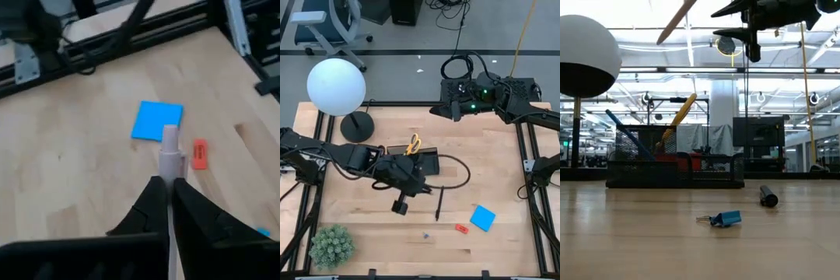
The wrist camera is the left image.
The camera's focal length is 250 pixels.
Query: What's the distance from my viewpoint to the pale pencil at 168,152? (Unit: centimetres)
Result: 10.5
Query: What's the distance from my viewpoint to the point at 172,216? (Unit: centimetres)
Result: 9.2
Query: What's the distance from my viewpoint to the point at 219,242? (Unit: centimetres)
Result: 5.6
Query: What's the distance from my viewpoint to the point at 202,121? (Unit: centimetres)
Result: 42.2
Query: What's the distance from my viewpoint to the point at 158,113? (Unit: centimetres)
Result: 43.7
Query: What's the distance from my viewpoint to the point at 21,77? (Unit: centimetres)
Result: 52.1
